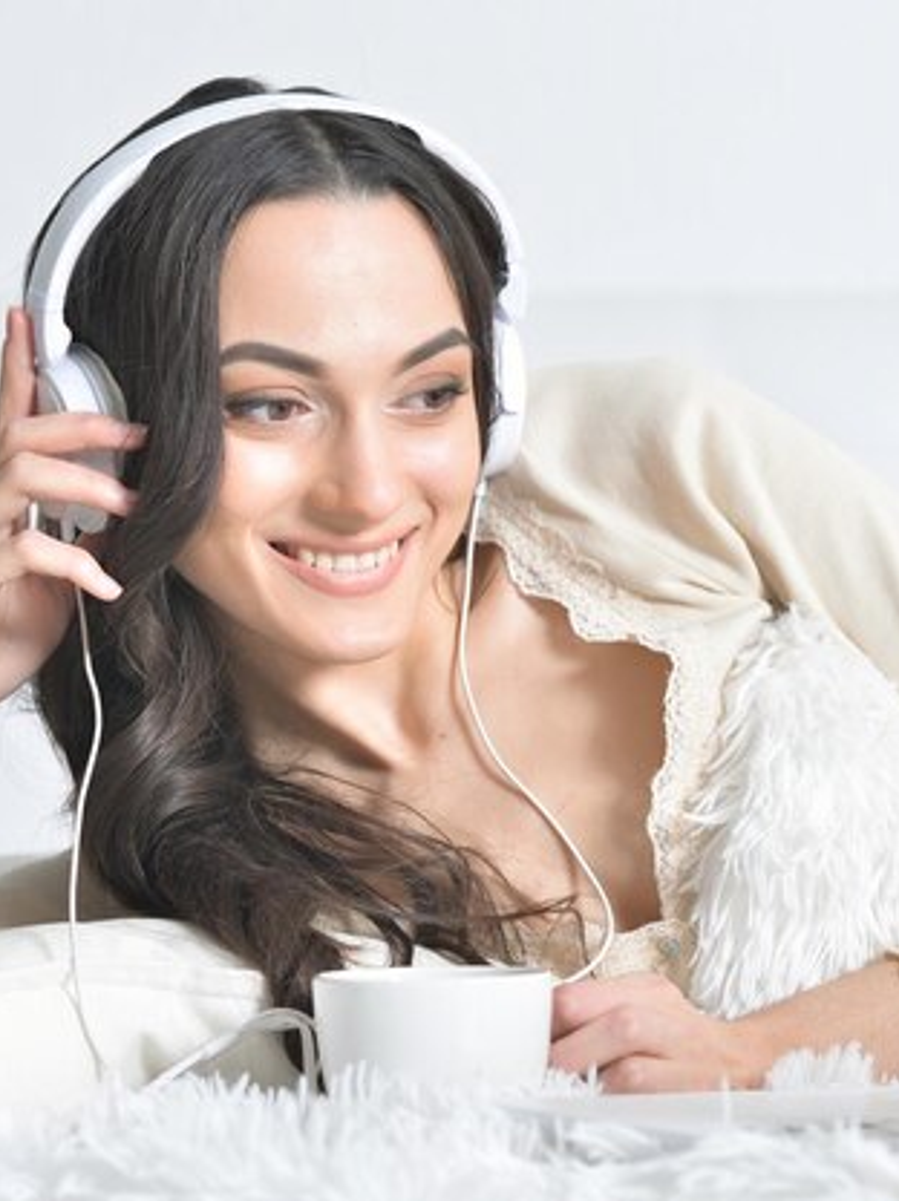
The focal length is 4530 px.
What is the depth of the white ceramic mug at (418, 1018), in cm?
153.6
